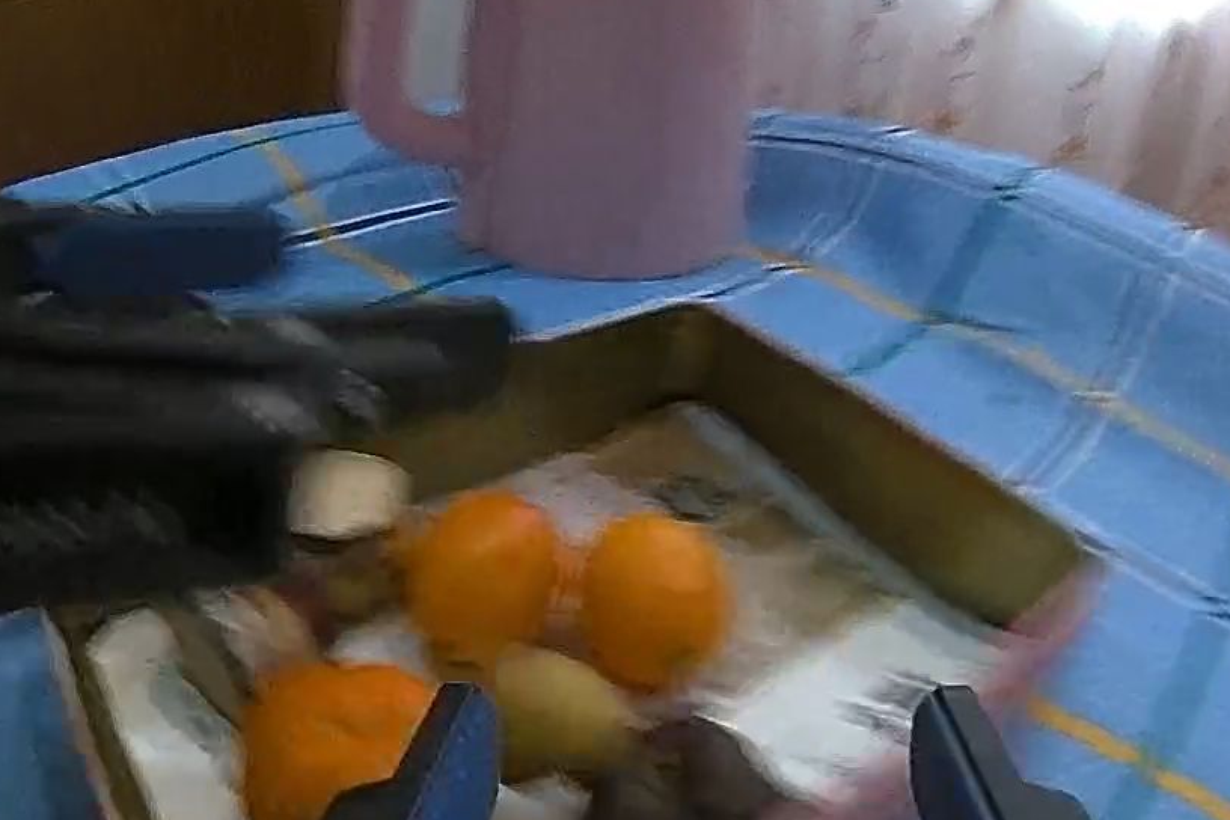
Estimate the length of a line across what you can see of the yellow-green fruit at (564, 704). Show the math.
Real size ≈ 2.3 cm
Edges: (562, 654), (567, 773)
Size in pixels = √((567 - 562)² + (773 - 654)²) = 119 px
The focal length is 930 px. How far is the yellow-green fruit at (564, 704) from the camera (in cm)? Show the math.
Depth = focal length · real size / size in pixels = 930 · 2.3 / 119 = 18.0 cm
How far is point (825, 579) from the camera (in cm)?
24.5
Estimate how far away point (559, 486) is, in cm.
26.5
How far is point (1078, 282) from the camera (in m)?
0.366
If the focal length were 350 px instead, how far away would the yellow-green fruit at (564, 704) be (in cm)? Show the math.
Depth = focal length · real size / size in pixels = 350 · 2.3 / 119 = 6.8 cm
